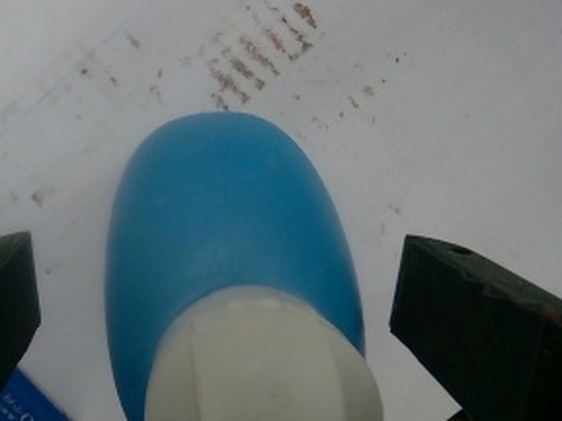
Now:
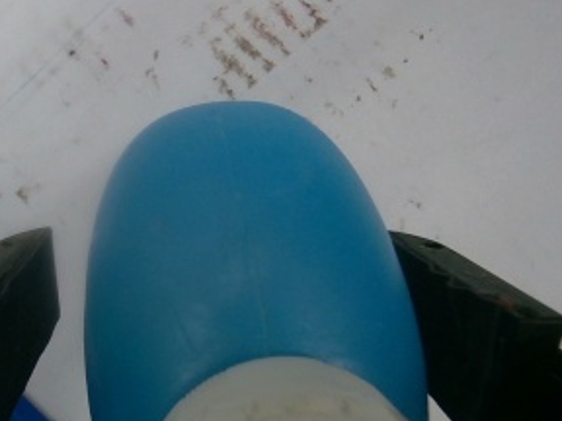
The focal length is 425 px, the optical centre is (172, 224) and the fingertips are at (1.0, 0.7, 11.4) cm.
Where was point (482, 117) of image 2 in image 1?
[454, 132]
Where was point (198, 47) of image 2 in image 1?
[197, 67]
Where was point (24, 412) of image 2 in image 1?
[32, 396]
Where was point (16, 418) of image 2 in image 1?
[25, 402]
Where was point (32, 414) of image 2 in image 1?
[39, 399]
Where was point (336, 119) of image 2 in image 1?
[322, 133]
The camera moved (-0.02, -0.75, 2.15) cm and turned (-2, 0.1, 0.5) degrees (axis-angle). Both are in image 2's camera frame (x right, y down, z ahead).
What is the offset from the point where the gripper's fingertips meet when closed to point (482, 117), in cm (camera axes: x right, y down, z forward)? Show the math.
Match in image 1: (454, 132)
Lens distortion: small
With the camera's turn undone = (454, 132) rotated by (2, -0.1, -0.5) degrees = (454, 114)
Parallax in x = 454 - 482 = -28 px
Pixels from centre = 454 - 172 = 282 px
Depth = (focal length * move right - pixels from centre * move ahead) / parallax = (425 * (-0.02) - 282 * 2.15) / (-28) = (-8.5 - 606.3) / (-28) = -614.8 / (-28) = 22.0 cm
Right of the camera ~ 16.3 cm
Down from the camera ~ -5.6 cm
Offset = (right, down, depth) - fingertips = (16.3, -5.6, 22.0) - (1.0, 0.7, 11.4) = (15.3, -6.3, 10.6) cm
Is that point where the fingertips would close? no
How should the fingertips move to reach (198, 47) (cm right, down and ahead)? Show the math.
Match in image 1: (197, 67)
Lens distortion: small
With the camera's turn undone = (197, 67) rotated by (2, -0.1, -0.5) degrees = (195, 50)
Parallax in x = 195 - 198 = -3 px, too small to triangulate
Depth by eye ~ 21.0 cm
Right of the camera = (x - centre x) * depth / focal length = (198 - 172) * 21.0 / 425 = 1.3 cm
Down from the camera = (y - centre y) * depth / focal length = (47 - 224) * 21.0 / 425 = -8.7 cm
Offset = (right, down, depth) - fingertips = (1.3, -8.7, 21.0) - (1.0, 0.7, 11.4) = (0.3, -9.4, 9.6) cm
Is that point where the fingertips would close? no
